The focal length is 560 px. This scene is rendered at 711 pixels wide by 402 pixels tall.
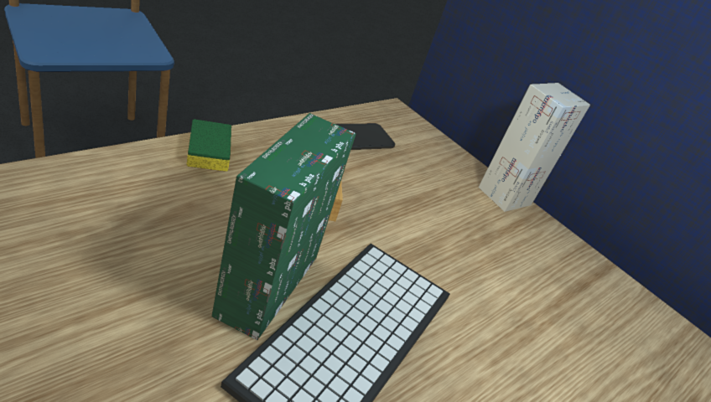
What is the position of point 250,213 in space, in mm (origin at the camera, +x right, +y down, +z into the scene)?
(-99, 11, 527)

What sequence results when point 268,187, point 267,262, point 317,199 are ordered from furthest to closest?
point 317,199
point 267,262
point 268,187

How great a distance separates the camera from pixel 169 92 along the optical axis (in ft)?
8.340

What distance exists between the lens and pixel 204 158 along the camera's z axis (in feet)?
2.692

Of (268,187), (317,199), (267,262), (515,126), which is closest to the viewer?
(268,187)

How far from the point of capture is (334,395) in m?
0.572

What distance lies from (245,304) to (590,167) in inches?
26.98

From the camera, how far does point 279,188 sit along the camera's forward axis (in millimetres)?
512

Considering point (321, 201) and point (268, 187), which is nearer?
point (268, 187)

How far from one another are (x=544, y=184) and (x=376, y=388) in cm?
62.2

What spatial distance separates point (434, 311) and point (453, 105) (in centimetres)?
59.2

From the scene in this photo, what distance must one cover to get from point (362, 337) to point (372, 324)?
0.085 feet

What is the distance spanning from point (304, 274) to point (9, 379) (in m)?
0.332

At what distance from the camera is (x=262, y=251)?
1.794ft

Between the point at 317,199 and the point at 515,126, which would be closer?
the point at 317,199

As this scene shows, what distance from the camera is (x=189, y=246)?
703 mm

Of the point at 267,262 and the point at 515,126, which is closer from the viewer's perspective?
the point at 267,262

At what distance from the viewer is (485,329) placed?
0.730 meters

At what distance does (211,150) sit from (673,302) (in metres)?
0.796

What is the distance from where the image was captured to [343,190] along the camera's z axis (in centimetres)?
88.6

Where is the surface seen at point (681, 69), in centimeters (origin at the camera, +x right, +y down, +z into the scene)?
(49.5, -20.1, 84.8)

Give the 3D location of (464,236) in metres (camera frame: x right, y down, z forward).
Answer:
(0.172, 0.056, 0.878)

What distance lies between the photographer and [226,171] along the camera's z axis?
0.844 m
